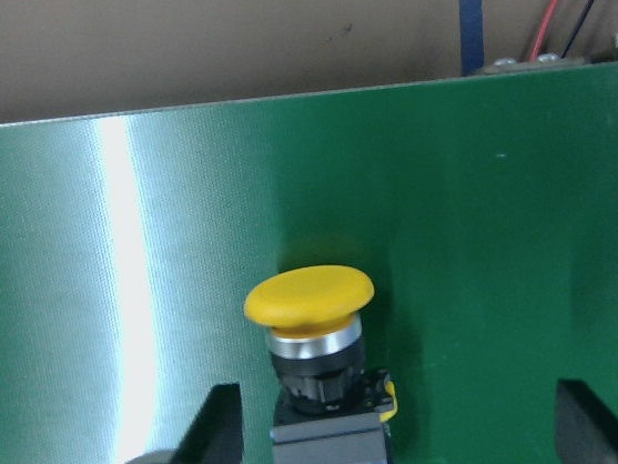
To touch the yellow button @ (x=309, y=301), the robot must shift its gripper 2.6 cm left, 3.1 cm up and 0.7 cm back.
